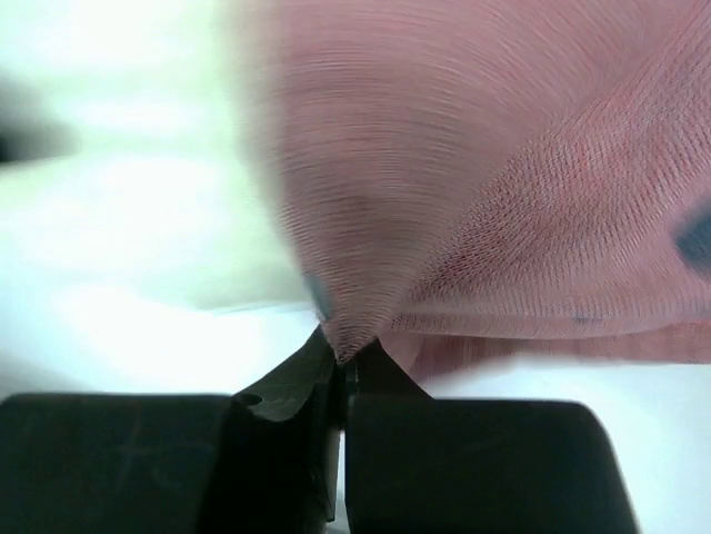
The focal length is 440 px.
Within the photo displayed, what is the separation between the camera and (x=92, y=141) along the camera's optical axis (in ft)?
0.64

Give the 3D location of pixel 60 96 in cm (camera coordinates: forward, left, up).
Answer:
(18.3, 12.9, 7.1)

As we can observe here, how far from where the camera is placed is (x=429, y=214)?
161 mm

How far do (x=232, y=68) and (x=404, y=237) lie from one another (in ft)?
0.30

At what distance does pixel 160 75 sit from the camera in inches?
6.70

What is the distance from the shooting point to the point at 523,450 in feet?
0.10

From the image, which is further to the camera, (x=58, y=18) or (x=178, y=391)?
(x=178, y=391)

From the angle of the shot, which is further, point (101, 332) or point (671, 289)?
point (101, 332)

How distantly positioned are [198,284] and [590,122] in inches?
7.25

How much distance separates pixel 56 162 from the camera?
196 millimetres

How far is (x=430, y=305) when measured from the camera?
166 millimetres

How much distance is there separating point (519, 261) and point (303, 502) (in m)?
0.13

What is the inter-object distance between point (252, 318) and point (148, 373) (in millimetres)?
63

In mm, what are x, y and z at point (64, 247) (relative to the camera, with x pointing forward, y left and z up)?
(206, 144, 8)

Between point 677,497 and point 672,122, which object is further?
point 677,497

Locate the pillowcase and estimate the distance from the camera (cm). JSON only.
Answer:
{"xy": [500, 167], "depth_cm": 15.6}

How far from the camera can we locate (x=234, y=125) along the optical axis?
17.4 cm

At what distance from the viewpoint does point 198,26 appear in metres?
0.16
